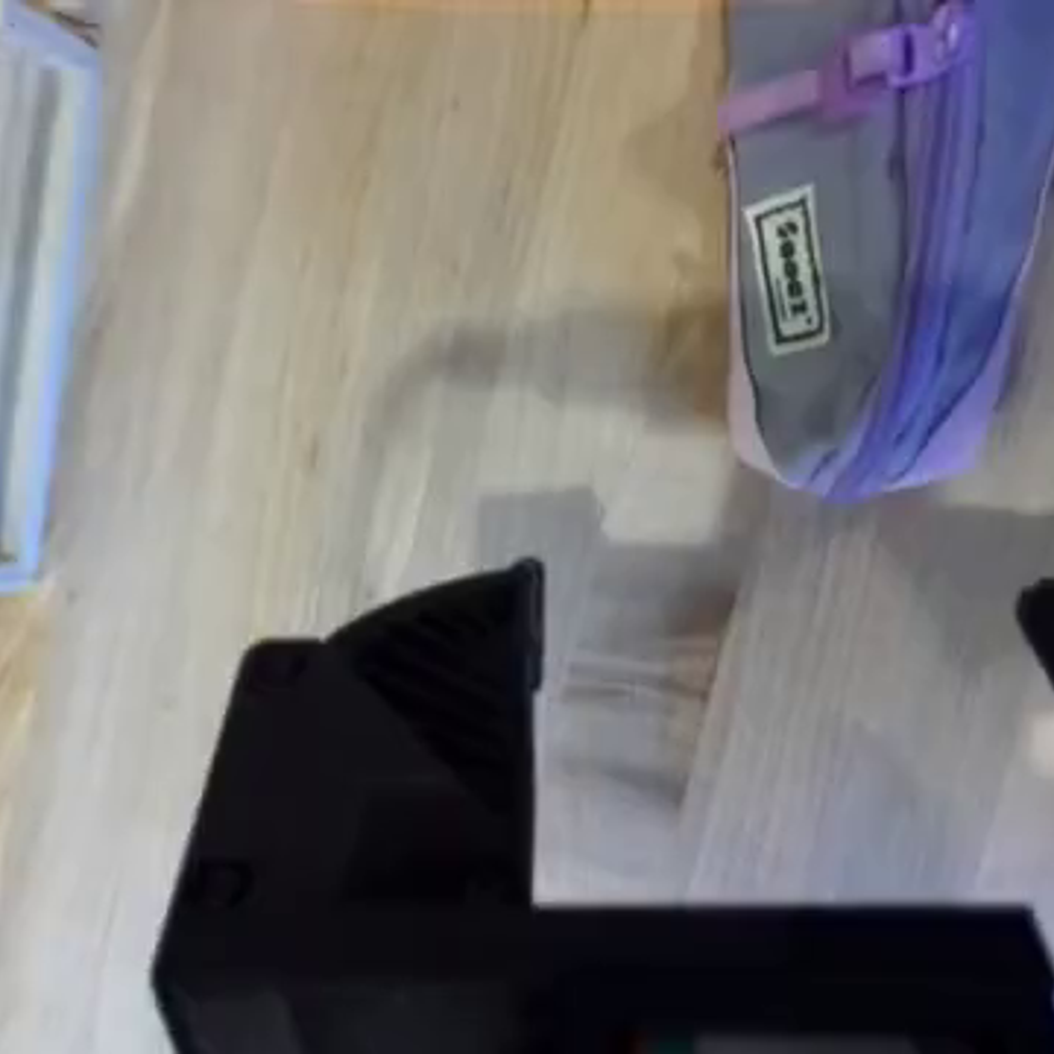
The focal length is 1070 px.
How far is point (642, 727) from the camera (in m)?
0.343
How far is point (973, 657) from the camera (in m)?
0.325
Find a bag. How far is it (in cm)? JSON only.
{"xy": [903, 238], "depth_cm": 24.3}
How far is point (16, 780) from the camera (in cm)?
38.2
